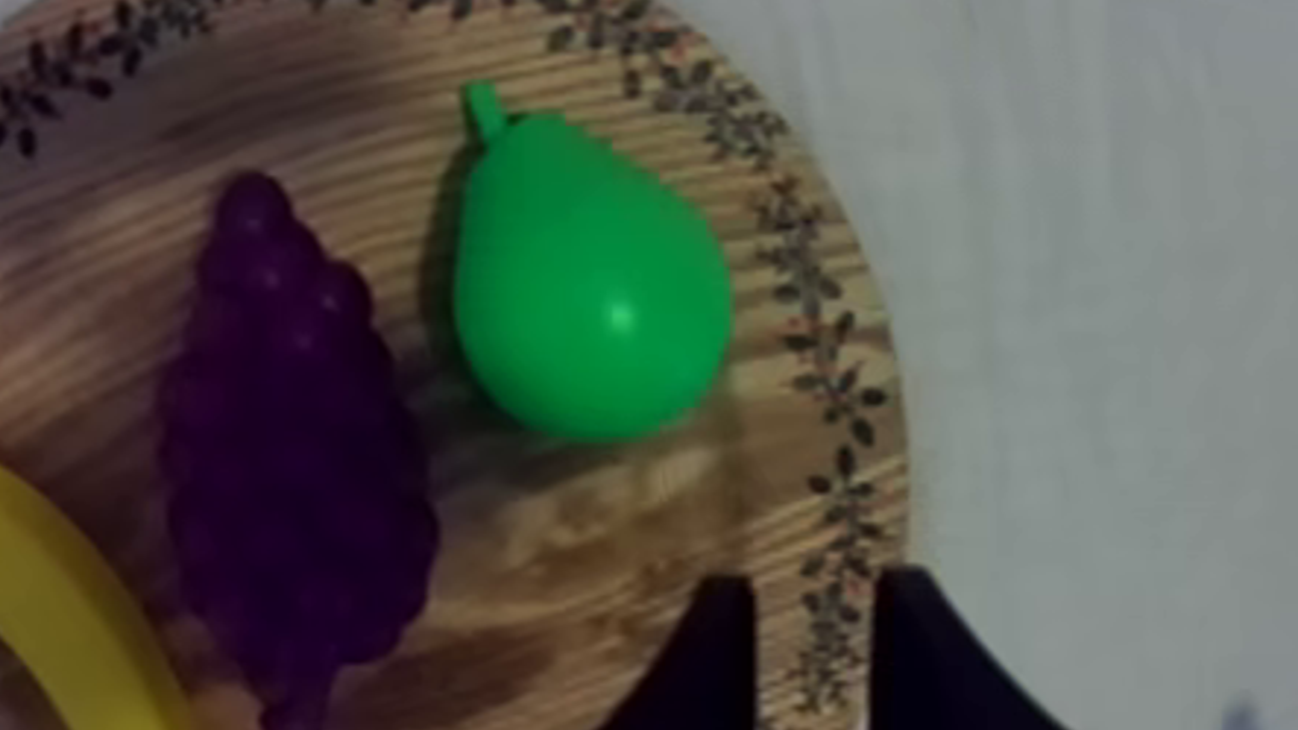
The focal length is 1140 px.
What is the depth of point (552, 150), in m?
0.281
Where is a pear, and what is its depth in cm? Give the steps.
Location: (584, 300)
Edges: (581, 441), (605, 143)
Apparent size = √((605 - 581)² + (441 - 143)²) = 299 px
Real size ≈ 7.6 cm
Distance from the camera = focal length × real size / apparent size = 1140 × 7.6 / 299 = 29.0 cm
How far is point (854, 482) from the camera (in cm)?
35.6
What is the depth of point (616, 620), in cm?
33.1
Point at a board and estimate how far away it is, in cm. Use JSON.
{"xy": [827, 403], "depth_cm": 35.0}
